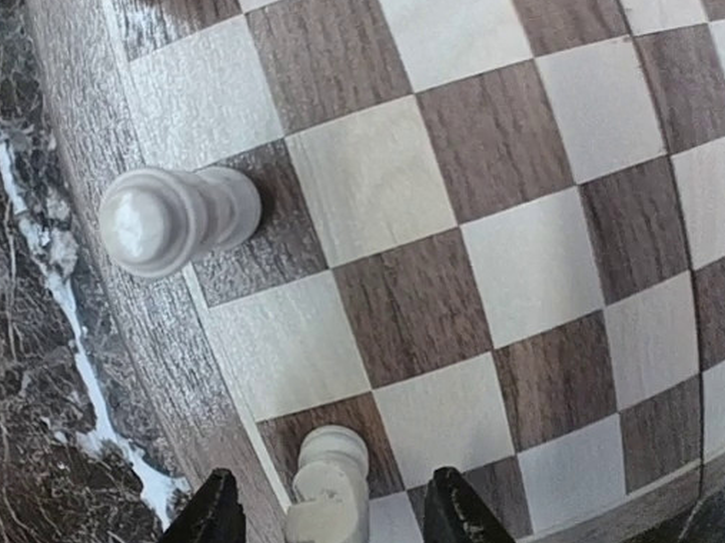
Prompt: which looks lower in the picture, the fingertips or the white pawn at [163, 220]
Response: the fingertips

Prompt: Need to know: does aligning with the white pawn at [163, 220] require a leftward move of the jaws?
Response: yep

